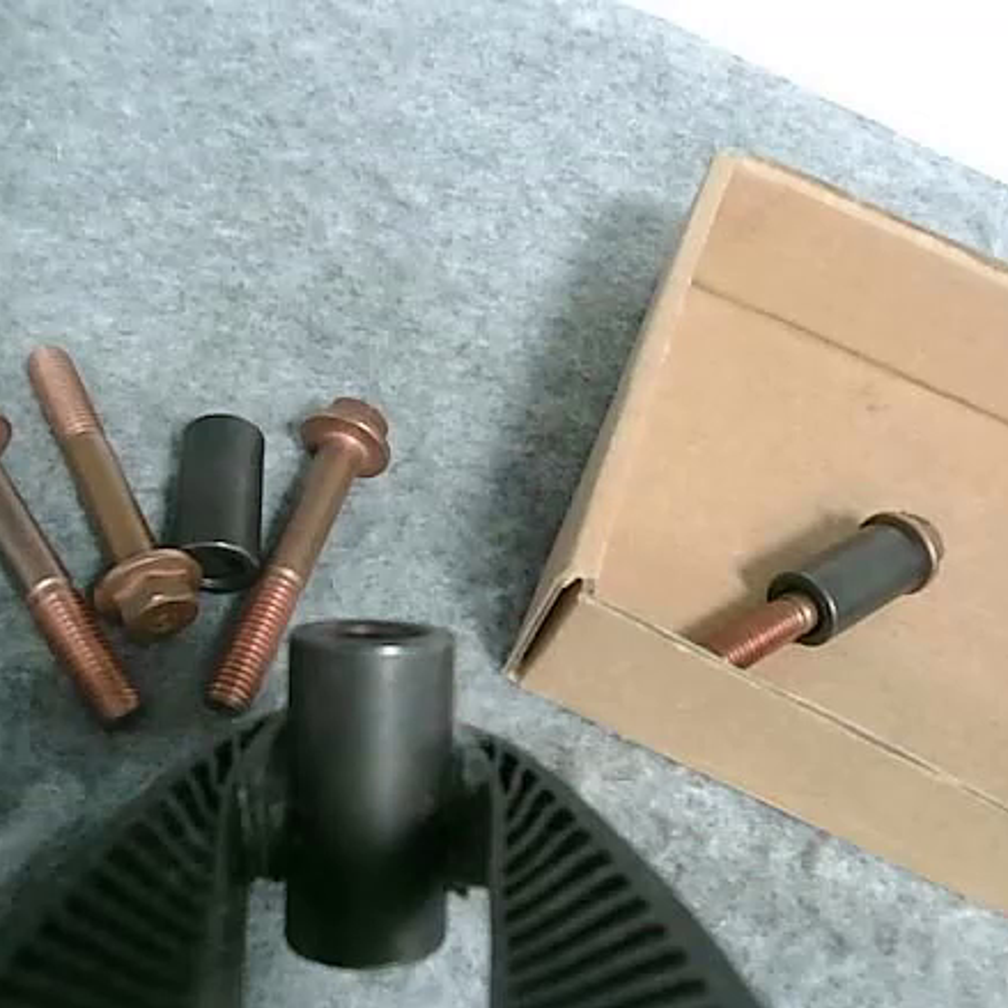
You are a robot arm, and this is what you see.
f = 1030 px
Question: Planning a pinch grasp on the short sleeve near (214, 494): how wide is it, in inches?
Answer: 0.8 inches

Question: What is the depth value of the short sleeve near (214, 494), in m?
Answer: 0.201 meters

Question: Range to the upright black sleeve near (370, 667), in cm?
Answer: 11.3 centimeters

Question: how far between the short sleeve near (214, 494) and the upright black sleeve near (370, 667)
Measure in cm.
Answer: 9.8 centimeters

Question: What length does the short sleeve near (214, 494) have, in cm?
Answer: 3.7 centimeters

